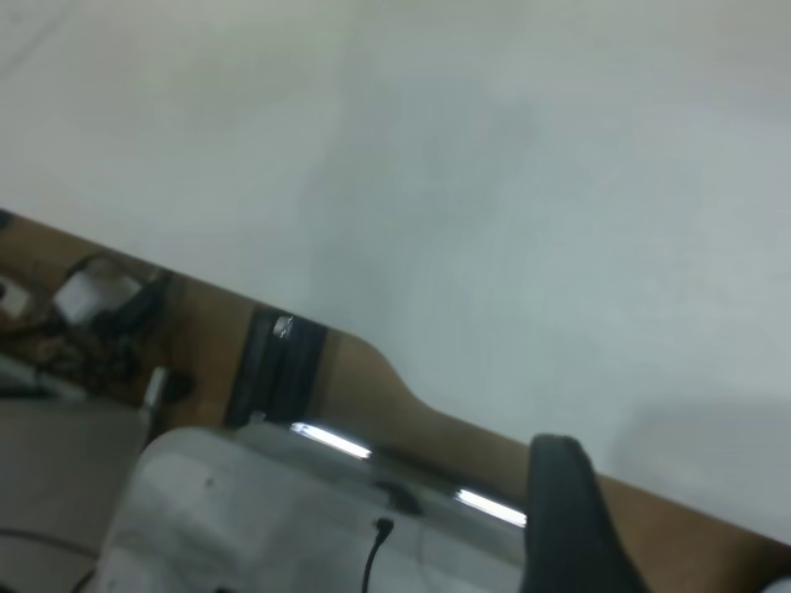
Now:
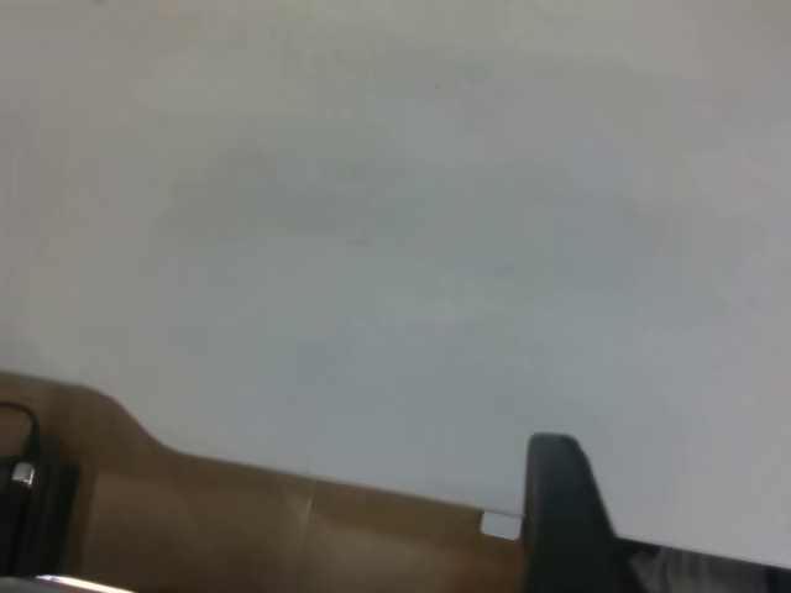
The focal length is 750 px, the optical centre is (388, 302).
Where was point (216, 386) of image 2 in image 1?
[465, 359]
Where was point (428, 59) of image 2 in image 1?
[725, 24]
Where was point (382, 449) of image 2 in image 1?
[620, 444]
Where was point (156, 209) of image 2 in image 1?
[421, 180]
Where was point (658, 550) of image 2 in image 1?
out of view
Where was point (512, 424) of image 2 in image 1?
[763, 443]
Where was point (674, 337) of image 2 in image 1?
out of view
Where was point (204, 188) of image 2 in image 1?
[468, 162]
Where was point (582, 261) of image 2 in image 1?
out of view
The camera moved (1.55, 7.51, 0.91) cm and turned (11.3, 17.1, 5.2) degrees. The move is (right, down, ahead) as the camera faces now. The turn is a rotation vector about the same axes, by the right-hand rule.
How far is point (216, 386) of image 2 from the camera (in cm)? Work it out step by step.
Match in image 1: (465, 359)
Lens distortion: small
Corrected for the turn = (465, 359) rotated by (-11.3, -17.1, -5.2) degrees = (249, 518)
Disparity in y = 518 - 386 = 132 px
Pixels from centre = 518 - 302 = 216 px
Depth = (focal length · move down - pixels from centre · move ahead) / disparity = (750 · 7.51 - 216 · 0.91) / 132 = (5632.5 - 196.56) / 132 = 5435.94 / 132 = 41.2 cm
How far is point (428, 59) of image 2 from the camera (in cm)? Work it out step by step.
Match in image 1: (725, 24)
Lens distortion: small
Corrected for the turn = (725, 24) rotated by (-11.3, -17.1, -5.2) degrees = (455, 182)
Disparity in y = 182 - 59 = 123 px
Pixels from centre = 182 - 302 = -120 px
Depth = (focal length · move down - pixels from centre · move ahead) / disparity = (750 · 7.51 - (-120) · 0.91) / 123 = (5632.5 - (-109.2)) / 123 = 5741.7 / 123 = 46.7 cm
